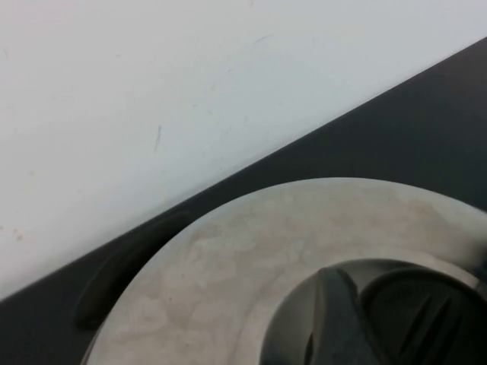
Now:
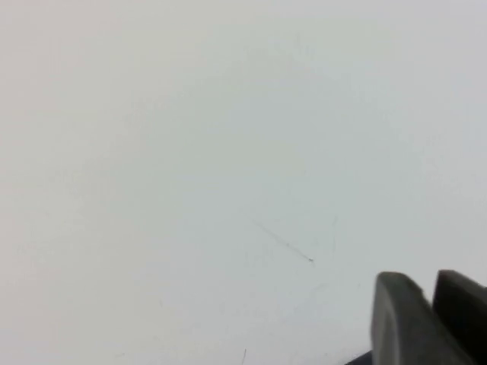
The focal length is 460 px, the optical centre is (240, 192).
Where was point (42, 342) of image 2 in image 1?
out of view
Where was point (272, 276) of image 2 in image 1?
[199, 11]
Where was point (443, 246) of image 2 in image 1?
out of view
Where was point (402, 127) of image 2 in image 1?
out of view
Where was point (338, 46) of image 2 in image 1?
out of view
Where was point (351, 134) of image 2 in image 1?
out of view
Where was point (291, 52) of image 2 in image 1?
out of view
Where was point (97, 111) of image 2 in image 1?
out of view
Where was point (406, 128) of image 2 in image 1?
out of view
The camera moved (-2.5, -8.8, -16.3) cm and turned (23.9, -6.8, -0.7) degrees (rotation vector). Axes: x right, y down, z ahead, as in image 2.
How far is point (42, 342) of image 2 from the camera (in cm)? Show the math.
Match in image 1: out of view, so can't triangulate
Depth by eye ≈ 51.9 cm
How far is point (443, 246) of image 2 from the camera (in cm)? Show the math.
Match in image 1: out of view, so can't triangulate
Depth by eye ≈ 66.8 cm
